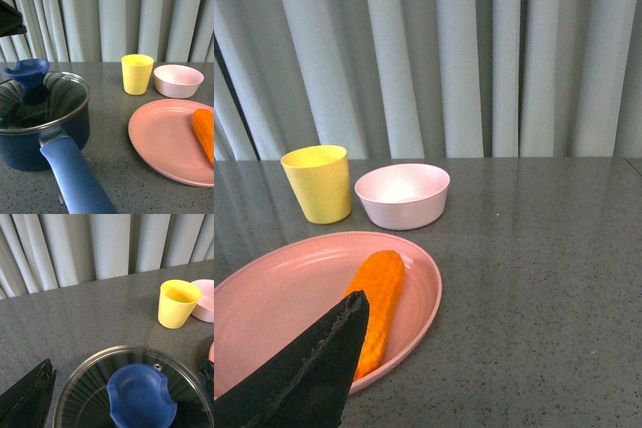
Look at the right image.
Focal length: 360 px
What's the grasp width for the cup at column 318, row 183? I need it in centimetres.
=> 7
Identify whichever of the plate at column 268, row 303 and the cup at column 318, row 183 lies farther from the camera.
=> cup
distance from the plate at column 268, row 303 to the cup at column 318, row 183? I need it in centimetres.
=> 15
